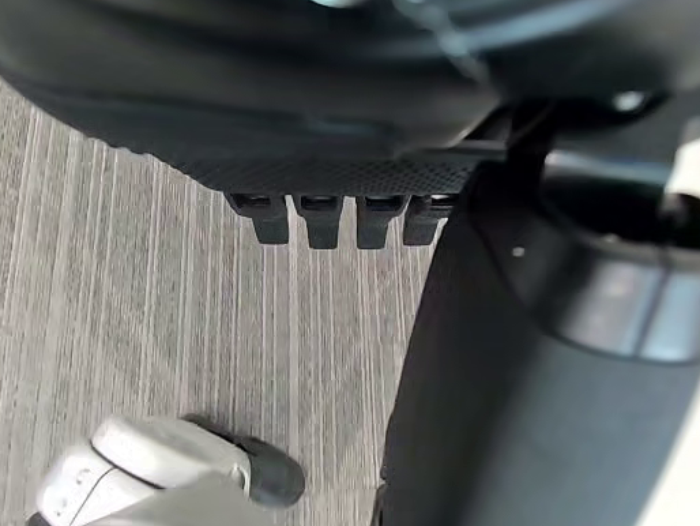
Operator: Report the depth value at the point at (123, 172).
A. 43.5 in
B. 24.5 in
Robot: B.
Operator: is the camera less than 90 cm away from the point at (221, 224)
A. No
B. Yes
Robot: B.
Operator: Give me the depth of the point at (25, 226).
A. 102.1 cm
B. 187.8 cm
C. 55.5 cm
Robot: C.
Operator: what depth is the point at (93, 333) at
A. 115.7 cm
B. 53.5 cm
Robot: B.
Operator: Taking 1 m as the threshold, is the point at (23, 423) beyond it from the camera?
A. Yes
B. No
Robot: B.
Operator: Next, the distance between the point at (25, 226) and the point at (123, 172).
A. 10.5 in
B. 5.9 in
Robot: B.
